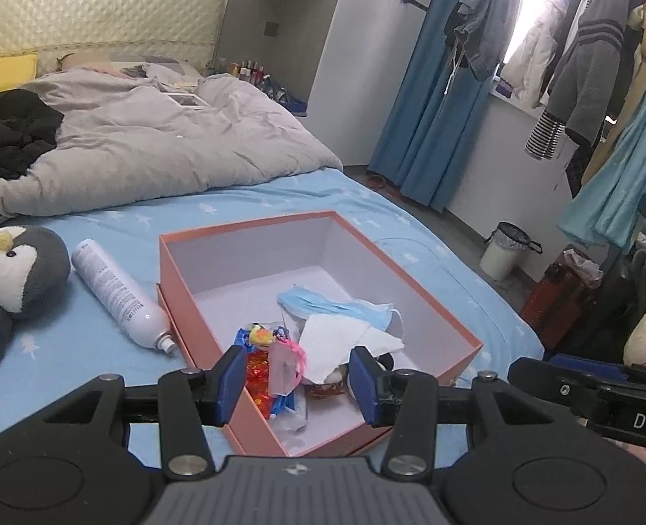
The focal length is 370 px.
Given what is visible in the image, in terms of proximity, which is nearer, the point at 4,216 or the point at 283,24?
the point at 4,216

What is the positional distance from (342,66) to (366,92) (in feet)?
0.96

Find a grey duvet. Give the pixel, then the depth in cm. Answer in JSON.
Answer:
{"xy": [150, 139], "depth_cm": 70.3}

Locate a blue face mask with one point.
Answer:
(334, 306)

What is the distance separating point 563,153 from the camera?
68.82 inches

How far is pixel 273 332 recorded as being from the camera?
17.54 inches

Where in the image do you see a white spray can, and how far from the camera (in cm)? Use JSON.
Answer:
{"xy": [120, 294], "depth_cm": 44.2}

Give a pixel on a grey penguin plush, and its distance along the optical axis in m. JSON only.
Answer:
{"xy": [6, 289], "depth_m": 0.338}

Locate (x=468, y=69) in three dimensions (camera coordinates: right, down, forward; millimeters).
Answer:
(874, -1130, 1857)

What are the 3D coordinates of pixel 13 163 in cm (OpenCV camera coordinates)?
(-57.8, -19.2, 50.1)

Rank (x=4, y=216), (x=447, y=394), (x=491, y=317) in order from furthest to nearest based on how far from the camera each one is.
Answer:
(x=491, y=317)
(x=4, y=216)
(x=447, y=394)

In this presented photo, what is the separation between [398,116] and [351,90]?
1.508 feet

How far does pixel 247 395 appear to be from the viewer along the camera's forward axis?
30.7 centimetres

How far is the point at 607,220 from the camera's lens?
3.087ft

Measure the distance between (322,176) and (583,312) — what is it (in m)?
1.30

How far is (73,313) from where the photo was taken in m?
0.44

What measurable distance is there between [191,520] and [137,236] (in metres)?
0.65

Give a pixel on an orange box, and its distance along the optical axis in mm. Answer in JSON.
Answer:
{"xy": [443, 314], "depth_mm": 491}

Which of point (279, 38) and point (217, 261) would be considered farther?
point (279, 38)

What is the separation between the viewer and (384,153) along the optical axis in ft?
8.19

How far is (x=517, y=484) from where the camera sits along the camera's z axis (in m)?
0.05

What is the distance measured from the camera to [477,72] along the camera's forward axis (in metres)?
1.23
